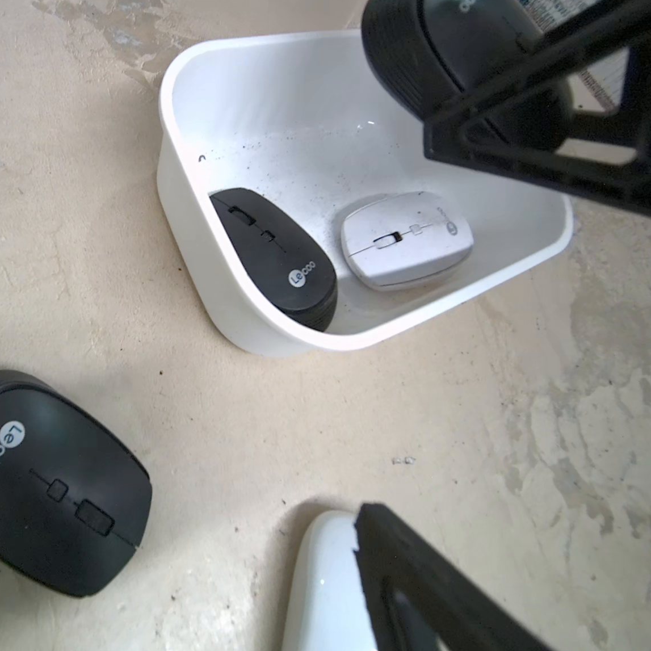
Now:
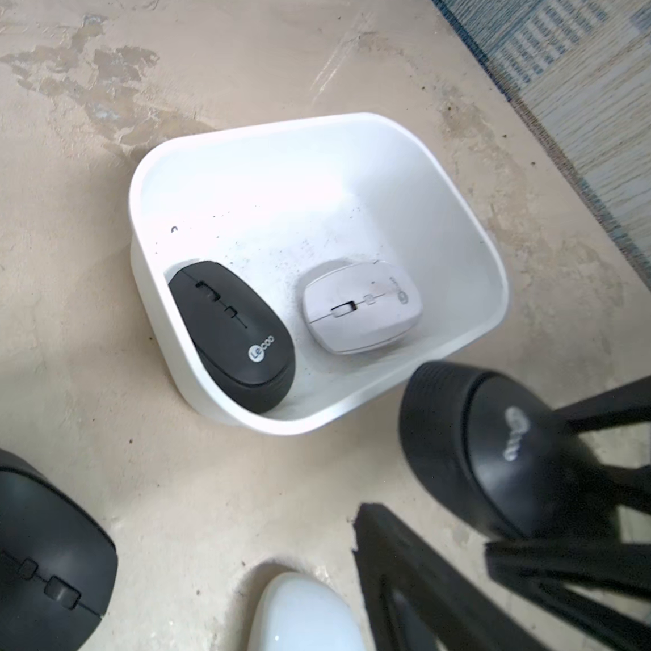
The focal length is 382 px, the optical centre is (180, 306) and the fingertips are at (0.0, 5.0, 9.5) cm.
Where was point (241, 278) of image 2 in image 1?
[276, 206]
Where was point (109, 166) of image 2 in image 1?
[131, 92]
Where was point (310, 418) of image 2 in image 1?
[360, 336]
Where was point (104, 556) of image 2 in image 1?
[138, 484]
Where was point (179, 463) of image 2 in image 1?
[213, 397]
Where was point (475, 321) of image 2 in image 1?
[532, 250]
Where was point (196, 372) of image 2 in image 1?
[241, 279]
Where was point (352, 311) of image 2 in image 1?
[396, 242]
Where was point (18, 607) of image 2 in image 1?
[48, 530]
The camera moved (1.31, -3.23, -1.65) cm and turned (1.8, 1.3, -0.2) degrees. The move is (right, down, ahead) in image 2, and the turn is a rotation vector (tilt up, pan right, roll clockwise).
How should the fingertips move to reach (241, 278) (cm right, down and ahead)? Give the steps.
Match in image 1: (276, 206)
Lens distortion: small, but non-square pixels can throw off triangulation
Depth by eye ~ 27.2 cm
Right of the camera = (x - centre x) * depth / focal length = (241 - 180) * 27.2 / 382 = 4.3 cm
Down from the camera = (y - centre y) * depth / focal length = (278 - 306) * 27.2 / 382 = -2.0 cm
Offset = (right, down, depth) - fingertips = (4.3, -2.0, 27.2) - (0.0, 5.0, 9.5) = (4.3, -7.0, 17.7) cm
If I closed now, would that point be between the fingertips? no
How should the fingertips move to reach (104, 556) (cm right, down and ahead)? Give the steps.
Match in image 1: (138, 484)
Lens distortion: small, but non-square pixels can throw off triangulation
Depth by eye ~ 17.5 cm
Right of the camera ~ -3.4 cm
Down from the camera ~ 10.8 cm
Offset = (right, down, depth) - fingertips = (-3.4, 10.8, 17.5) - (0.0, 5.0, 9.5) = (-3.4, 5.8, 8.0) cm
If I closed now, would that point be between the fingertips? no
